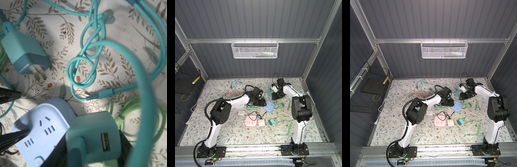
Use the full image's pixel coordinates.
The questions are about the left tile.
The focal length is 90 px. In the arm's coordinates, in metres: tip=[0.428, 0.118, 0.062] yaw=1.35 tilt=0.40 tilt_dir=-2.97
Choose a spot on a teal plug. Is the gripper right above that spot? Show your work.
Teal plug: at (90, 127)
Going straight down, the gripper lands at: (93, 134)
Gap right in the picture ≈ 0.001 m
Gap up in the picture ≈ 0.021 m
Picture right, in the arm's axes = (cos(yaw), sin(yaw)) = (cos(1.35), sin(1.35)) = (0.219, 0.976)
Picture up, in the arm's axes = (-sin(yaw), cos(yaw)) = (-0.976, 0.219)
Move = gap right × picture right + gap up × picture up = 0.001 × (0.219, 0.976) + 0.021 × (-0.976, 0.219) = (-0.020, 0.006) m
Target = tip + move = (0.428, 0.118) + (-0.020, 0.006) = (0.408, 0.124) m
Length of the move = √((-0.020)² + 0.006²) = 0.021 m
Lined up (within 0.02 m)? 0.021 ≥ 0.02, so no
